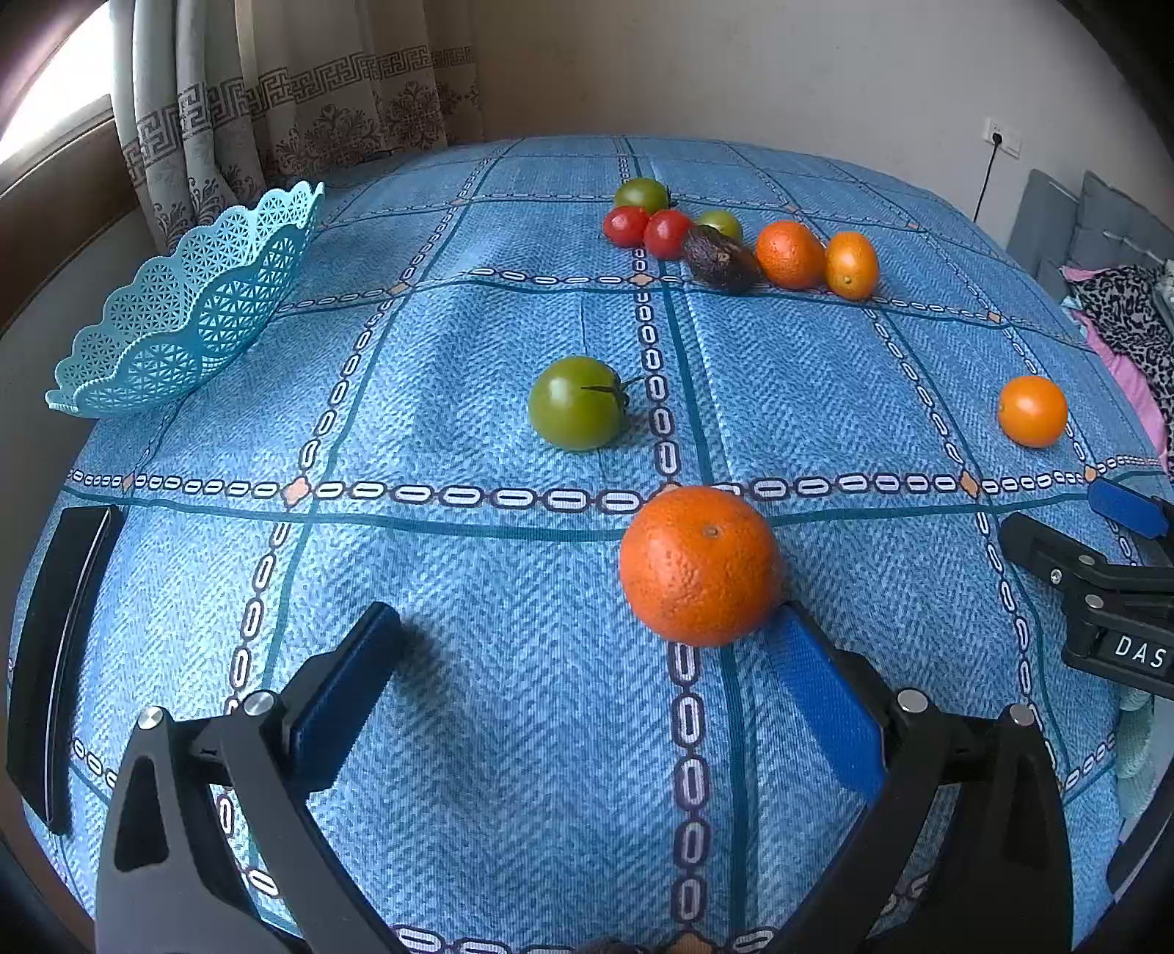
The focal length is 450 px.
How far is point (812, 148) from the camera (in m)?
0.837
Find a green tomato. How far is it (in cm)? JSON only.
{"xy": [577, 398], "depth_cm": 12.8}
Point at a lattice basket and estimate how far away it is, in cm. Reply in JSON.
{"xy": [242, 253], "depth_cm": 22.9}
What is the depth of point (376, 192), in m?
0.318
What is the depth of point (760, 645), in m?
0.106
